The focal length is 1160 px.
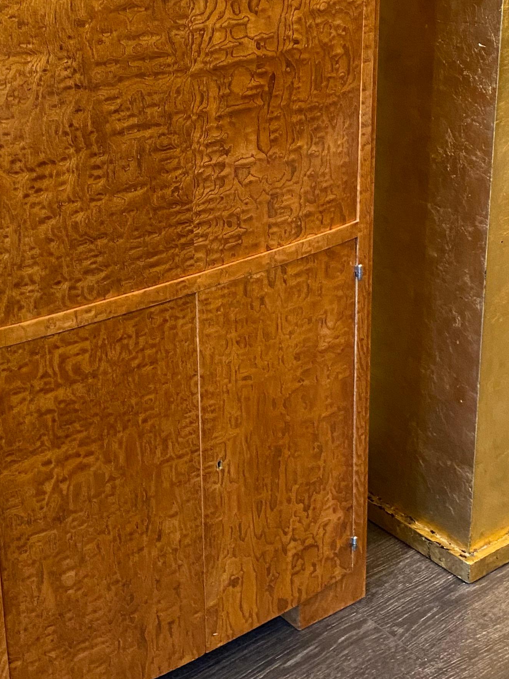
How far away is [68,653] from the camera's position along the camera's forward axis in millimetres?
1671

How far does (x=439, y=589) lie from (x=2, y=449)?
0.95 meters

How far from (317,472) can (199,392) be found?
311 mm

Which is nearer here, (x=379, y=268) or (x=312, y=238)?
(x=312, y=238)

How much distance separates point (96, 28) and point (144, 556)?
765 millimetres

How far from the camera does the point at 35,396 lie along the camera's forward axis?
4.91 ft

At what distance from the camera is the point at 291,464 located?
1842mm

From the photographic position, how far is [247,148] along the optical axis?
1.59m

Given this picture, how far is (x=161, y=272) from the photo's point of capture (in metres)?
1.56

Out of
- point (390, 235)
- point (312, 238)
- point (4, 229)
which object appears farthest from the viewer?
point (390, 235)

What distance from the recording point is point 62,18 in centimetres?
133

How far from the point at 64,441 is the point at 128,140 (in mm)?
411

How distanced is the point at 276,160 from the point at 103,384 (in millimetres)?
397

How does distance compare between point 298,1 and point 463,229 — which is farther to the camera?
point 463,229

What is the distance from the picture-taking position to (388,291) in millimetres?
2134

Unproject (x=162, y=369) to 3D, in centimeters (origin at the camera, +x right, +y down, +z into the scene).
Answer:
(-13, 4, 161)

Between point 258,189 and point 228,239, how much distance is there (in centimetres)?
8

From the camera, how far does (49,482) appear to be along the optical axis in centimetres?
155

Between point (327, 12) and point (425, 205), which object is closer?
point (327, 12)

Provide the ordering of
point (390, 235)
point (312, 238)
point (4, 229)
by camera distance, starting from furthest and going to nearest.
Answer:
point (390, 235) → point (312, 238) → point (4, 229)

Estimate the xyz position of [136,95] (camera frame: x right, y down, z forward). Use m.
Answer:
(-0.15, -0.31, 1.44)

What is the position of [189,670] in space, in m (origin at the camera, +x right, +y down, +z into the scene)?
(-0.11, 0.53, 1.95)

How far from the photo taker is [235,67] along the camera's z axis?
1.52 m
